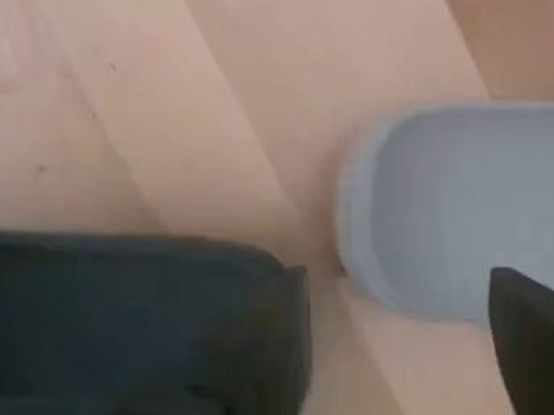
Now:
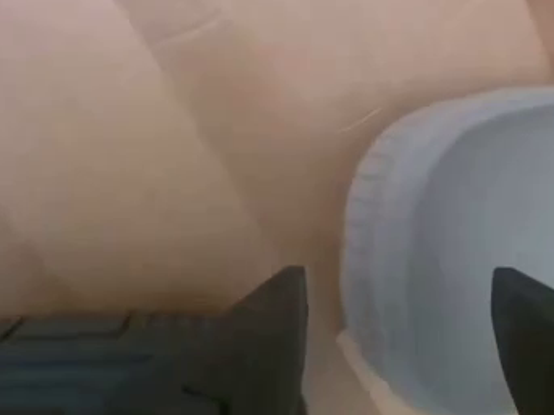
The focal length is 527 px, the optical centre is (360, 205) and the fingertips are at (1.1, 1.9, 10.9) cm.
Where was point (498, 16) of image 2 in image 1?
[442, 53]
